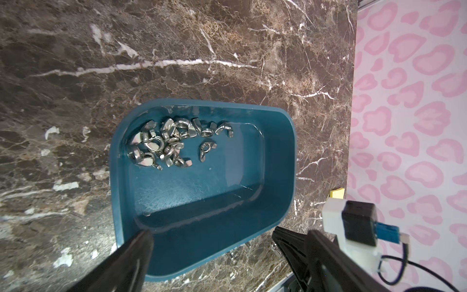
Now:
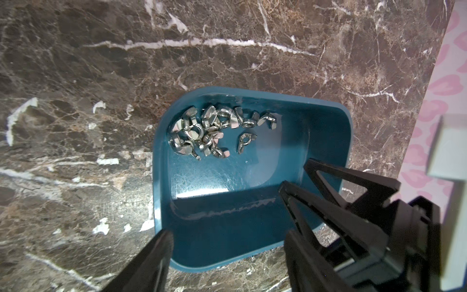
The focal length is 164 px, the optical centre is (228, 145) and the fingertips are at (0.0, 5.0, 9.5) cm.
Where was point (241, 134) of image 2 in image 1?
[202, 144]
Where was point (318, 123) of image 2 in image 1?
[267, 125]
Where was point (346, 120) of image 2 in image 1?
[287, 121]
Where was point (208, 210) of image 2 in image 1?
[177, 221]
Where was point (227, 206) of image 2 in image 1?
[198, 212]
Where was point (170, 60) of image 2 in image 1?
[123, 82]
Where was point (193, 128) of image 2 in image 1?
[153, 140]
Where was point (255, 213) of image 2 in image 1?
[224, 217]
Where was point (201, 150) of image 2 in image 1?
[162, 160]
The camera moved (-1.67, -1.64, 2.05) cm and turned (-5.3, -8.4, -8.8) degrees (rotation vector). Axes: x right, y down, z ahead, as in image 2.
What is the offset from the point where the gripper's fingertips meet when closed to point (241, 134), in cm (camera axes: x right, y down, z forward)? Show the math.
In image 1: (202, 144)
Lens distortion: small
Corrected for the turn = (202, 144) rotated by (5.3, 8.4, 8.8) degrees = (228, 127)
Shift in x = 228 − 241 = -13 px
Pixels from centre = 228 − 228 = 0 px
Depth = (focal length × move right − pixels from centre × move ahead) / shift = (164 × (-1.67) − 0 × 2.05) / (-13) = (-273.88 − 0) / (-13) = -273.88 / (-13) = 21.1 cm
Right of the camera ≈ 1.8 cm
Down from the camera ≈ -1.3 cm
Offset = (right, down, depth) − fingertips = (1.8, -1.3, 21.1) − (0.0, 5.0, 9.5) = (1.8, -6.3, 11.6) cm
Would the fingertips close on that exact spot? no
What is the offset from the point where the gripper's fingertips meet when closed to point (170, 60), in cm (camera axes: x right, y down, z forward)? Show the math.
In image 1: (123, 82)
Lens distortion: small
Corrected for the turn = (123, 82) rotated by (5.3, 8.4, 8.8) degrees = (162, 56)
Shift in x = 162 − 170 = -8 px, too small to triangulate
Depth by eye ≈ 16.8 cm
Right of the camera ≈ -5.9 cm
Down from the camera ≈ -8.2 cm
Offset = (right, down, depth) − fingertips = (-5.9, -8.2, 16.8) − (0.0, 5.0, 9.5) = (-5.9, -13.2, 7.3) cm
Would the fingertips close on that exact spot? no
